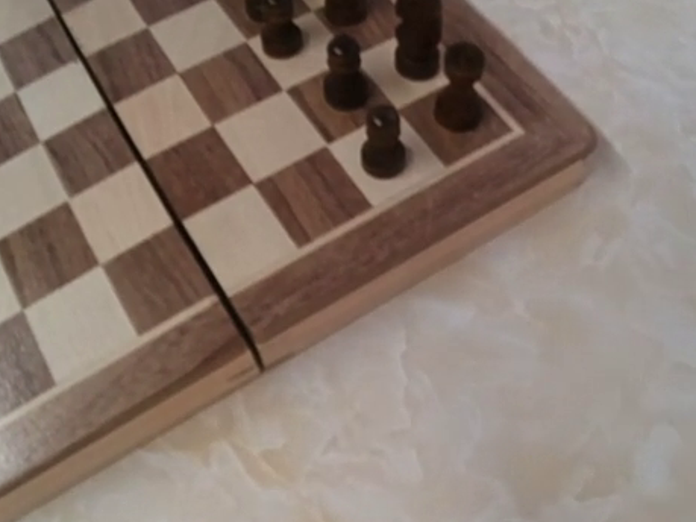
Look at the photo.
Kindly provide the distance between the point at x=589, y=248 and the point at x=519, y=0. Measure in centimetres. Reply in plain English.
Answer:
Roughly 13.0cm.
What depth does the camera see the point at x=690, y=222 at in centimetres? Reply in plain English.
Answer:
It's about 28.1cm away.
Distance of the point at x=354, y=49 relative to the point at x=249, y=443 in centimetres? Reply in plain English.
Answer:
approx 13.7cm
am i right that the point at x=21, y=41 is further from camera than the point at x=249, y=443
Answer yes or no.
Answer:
yes
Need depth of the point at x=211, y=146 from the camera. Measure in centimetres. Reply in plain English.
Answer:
27.3cm, roughly.
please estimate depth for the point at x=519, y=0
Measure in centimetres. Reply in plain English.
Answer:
It's roughly 33.8cm from the lens.
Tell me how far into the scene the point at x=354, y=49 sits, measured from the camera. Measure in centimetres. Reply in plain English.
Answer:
It's 26.0cm away.
